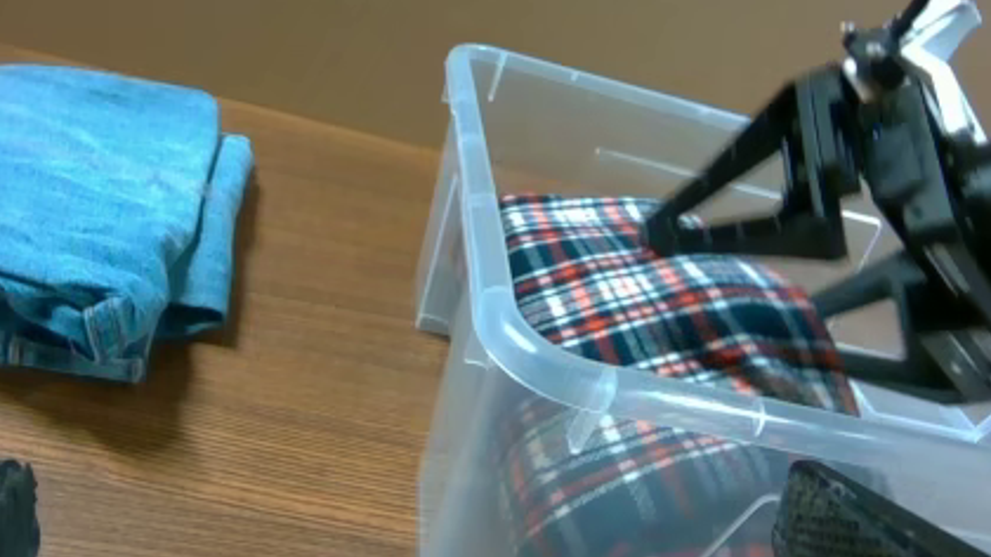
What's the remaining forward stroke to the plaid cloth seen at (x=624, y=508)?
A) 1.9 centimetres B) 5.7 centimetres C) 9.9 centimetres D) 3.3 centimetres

C

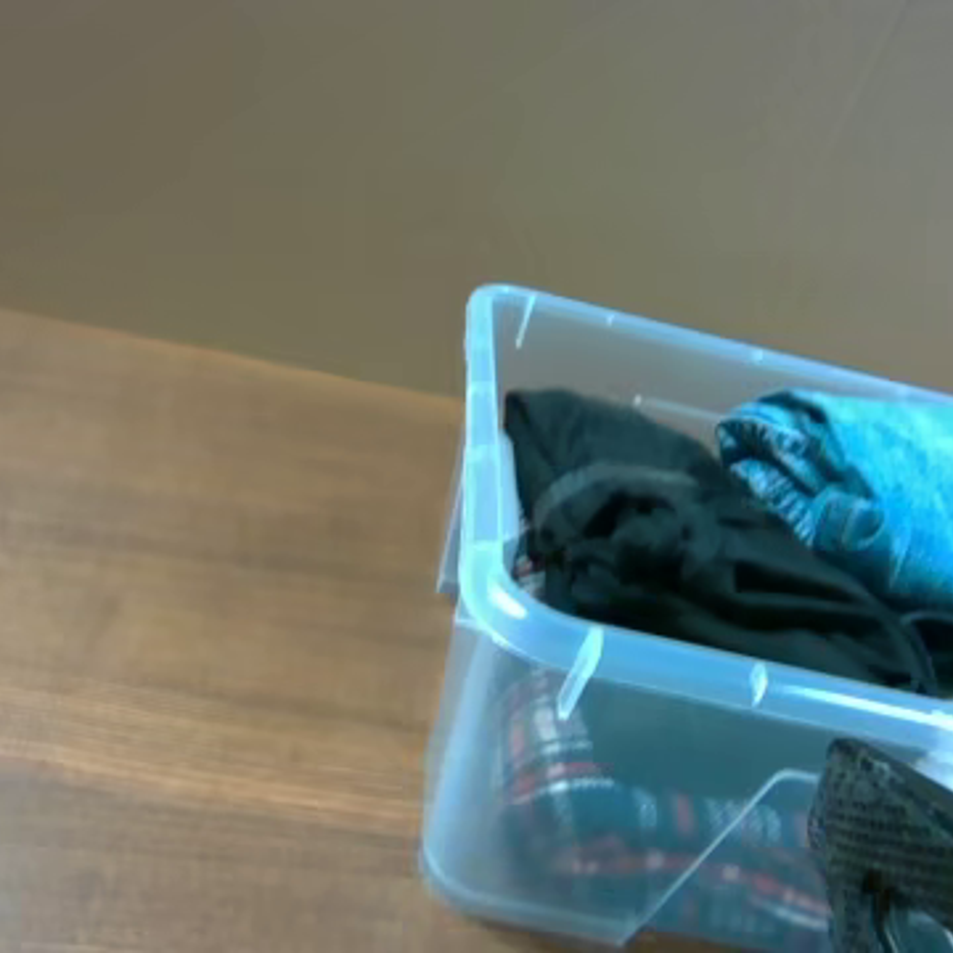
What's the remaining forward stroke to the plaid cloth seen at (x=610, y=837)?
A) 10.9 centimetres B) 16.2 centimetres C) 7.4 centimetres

A

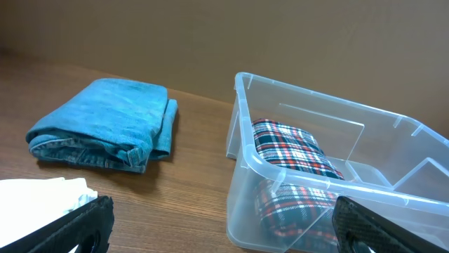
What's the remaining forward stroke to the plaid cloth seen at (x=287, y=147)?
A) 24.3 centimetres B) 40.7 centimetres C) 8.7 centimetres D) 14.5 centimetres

A

